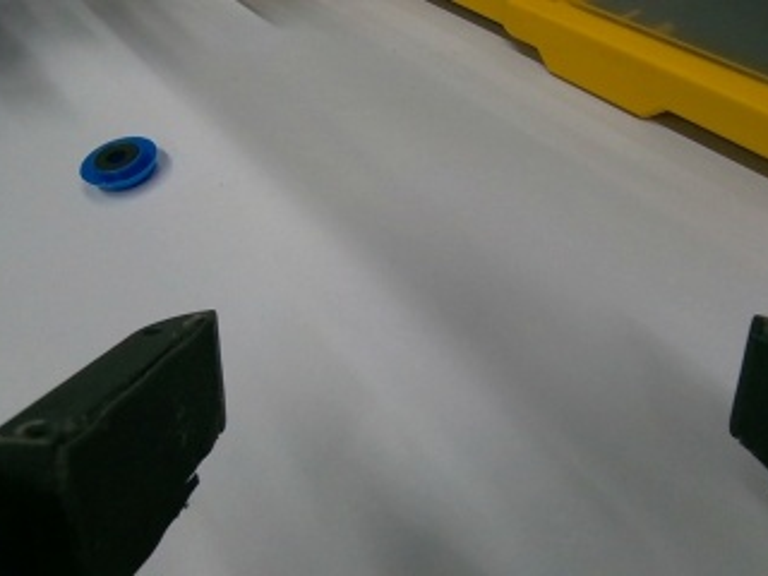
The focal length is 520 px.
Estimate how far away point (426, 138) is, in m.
0.21
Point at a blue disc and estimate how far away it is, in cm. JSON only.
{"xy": [118, 164], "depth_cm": 19.9}
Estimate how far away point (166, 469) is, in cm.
6.9
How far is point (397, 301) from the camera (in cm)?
16.2
